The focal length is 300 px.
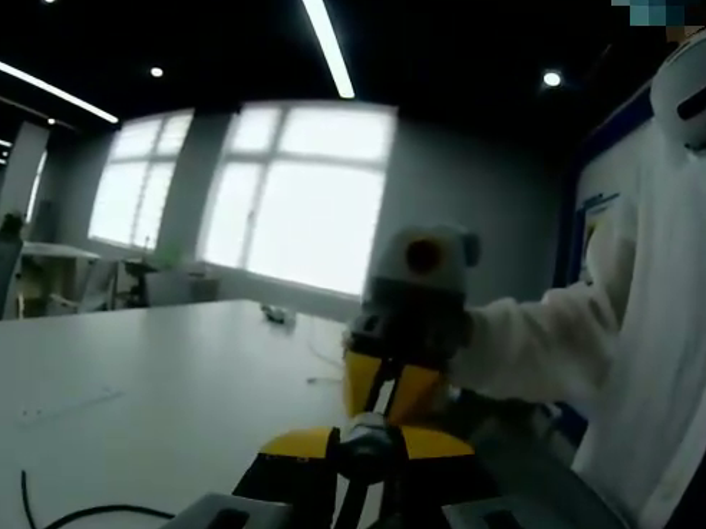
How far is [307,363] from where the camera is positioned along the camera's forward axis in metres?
1.034

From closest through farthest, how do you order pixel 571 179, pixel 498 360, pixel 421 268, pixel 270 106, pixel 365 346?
pixel 365 346 → pixel 421 268 → pixel 498 360 → pixel 571 179 → pixel 270 106

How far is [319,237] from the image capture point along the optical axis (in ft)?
8.290

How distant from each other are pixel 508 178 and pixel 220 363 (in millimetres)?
2438

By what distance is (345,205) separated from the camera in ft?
8.196

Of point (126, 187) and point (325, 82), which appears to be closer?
point (325, 82)

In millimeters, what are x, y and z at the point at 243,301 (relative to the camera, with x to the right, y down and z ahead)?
(-773, 252, 2030)

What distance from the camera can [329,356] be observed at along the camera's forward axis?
3.915 ft

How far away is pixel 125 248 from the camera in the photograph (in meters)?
2.831

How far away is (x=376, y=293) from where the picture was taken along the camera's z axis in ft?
0.796

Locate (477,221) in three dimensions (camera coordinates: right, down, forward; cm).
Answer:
(98.4, -35.7, 227.2)

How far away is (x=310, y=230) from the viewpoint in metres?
2.543

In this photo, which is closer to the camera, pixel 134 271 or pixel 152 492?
pixel 152 492

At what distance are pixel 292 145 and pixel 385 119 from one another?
0.866 meters

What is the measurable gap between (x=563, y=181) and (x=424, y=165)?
1262 mm

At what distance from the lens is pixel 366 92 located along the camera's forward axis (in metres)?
2.465

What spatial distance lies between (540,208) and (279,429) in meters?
2.510

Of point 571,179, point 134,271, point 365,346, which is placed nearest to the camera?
point 365,346

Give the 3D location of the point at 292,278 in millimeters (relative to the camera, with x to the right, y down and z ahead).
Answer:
(-520, 118, 2557)

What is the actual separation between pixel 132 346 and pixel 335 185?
6.802 feet

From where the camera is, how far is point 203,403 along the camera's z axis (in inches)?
22.28

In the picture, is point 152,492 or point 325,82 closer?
point 152,492

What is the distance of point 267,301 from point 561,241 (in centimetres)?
251.3
